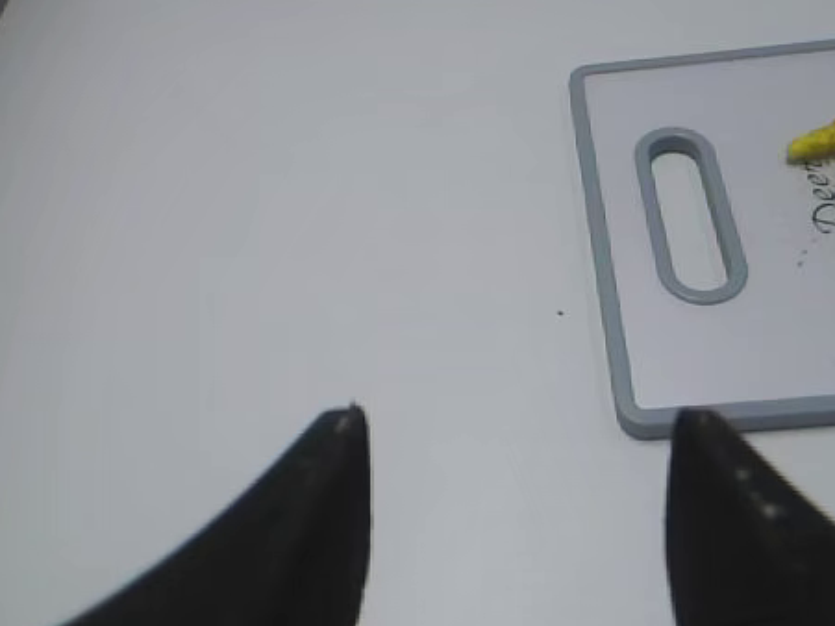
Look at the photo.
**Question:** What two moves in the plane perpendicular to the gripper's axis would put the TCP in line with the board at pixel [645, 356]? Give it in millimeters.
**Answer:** Right: 58 millimeters, then down: 112 millimeters

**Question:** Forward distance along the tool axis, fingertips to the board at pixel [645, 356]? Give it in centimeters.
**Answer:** About 24.6 centimeters

